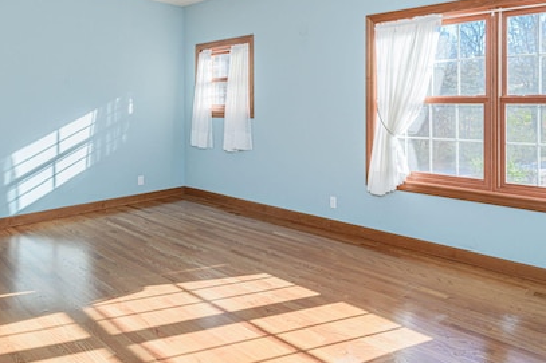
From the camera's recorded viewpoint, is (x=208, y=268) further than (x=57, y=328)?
Yes

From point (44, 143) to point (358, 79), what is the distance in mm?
3804

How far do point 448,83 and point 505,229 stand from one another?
1331 mm

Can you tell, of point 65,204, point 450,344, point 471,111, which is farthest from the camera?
point 65,204

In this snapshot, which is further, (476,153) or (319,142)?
(319,142)

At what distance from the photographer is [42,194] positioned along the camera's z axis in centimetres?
551

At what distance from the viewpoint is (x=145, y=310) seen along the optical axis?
3124 millimetres

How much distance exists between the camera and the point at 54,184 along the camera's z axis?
18.3 feet

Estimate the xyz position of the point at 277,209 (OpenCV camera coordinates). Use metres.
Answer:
(0.06, 0.34, 5.44)

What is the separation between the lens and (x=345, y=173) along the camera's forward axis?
4607 mm

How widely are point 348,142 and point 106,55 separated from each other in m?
3.50

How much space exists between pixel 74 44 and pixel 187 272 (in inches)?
139

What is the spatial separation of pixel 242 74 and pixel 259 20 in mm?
715

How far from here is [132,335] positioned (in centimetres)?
279

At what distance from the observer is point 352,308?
3.00 metres

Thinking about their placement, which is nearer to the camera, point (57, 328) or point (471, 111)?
point (57, 328)

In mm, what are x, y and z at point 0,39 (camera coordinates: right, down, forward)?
(-2999, -1587, 5032)

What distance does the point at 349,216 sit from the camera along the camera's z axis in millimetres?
4612

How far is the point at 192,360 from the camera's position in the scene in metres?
2.50

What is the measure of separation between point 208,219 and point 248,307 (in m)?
2.50

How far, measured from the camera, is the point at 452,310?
291 cm

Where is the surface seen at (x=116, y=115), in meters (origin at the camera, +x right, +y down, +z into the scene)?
(-2.10, -0.90, 6.07)

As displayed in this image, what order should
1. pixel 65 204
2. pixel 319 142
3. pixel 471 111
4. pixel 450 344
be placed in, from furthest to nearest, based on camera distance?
1. pixel 65 204
2. pixel 319 142
3. pixel 471 111
4. pixel 450 344
